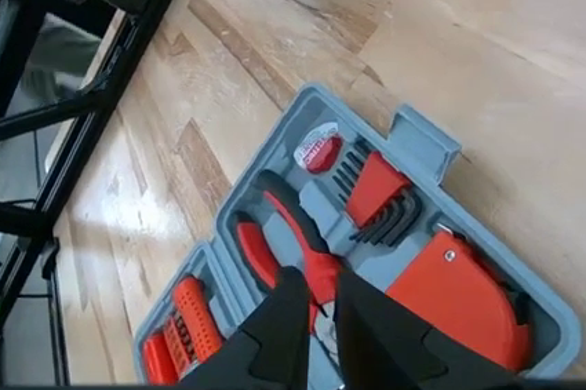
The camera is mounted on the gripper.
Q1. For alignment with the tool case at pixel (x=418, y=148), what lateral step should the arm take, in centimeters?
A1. 5 cm right.

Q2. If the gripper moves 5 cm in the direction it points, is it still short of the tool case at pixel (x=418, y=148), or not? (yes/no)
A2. yes

